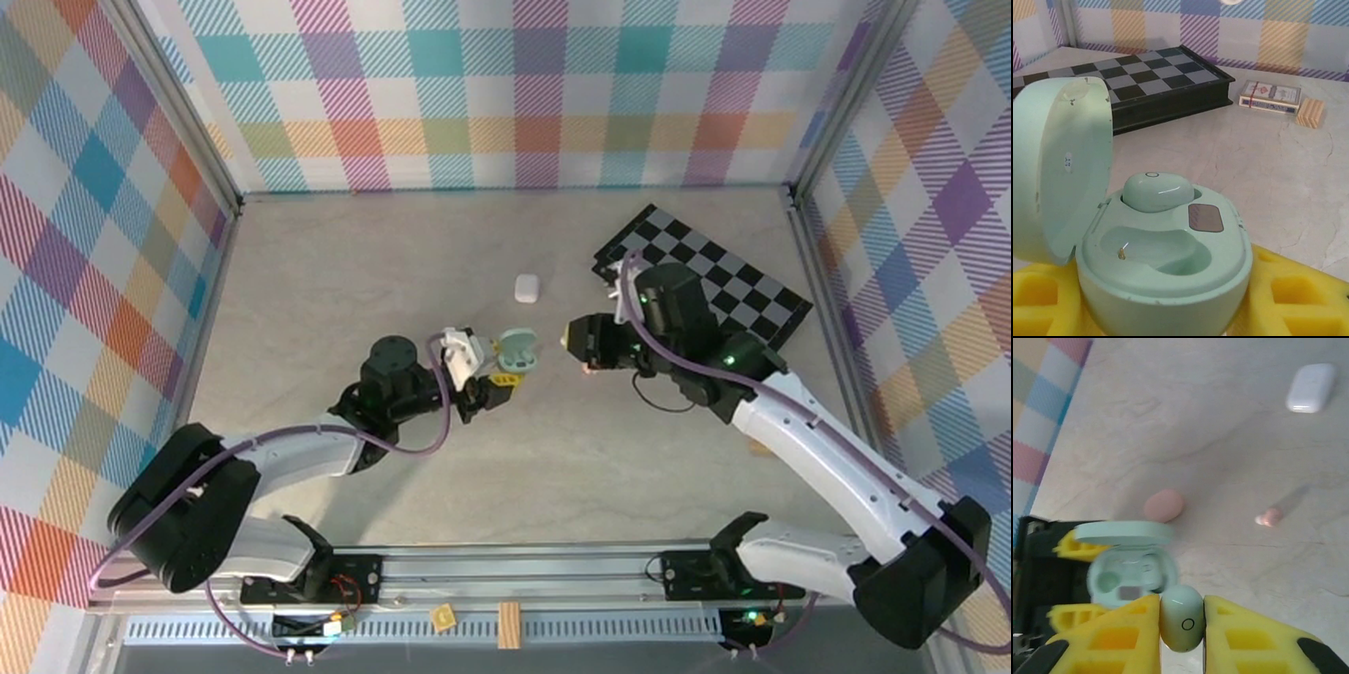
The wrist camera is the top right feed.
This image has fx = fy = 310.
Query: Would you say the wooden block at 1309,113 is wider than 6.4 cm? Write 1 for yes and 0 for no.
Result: 0
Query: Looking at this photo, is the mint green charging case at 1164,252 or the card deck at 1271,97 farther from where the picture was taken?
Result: The card deck is further.
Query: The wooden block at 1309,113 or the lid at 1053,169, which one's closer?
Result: I'd say the lid.
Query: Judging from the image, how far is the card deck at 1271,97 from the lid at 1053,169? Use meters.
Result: 0.455 m
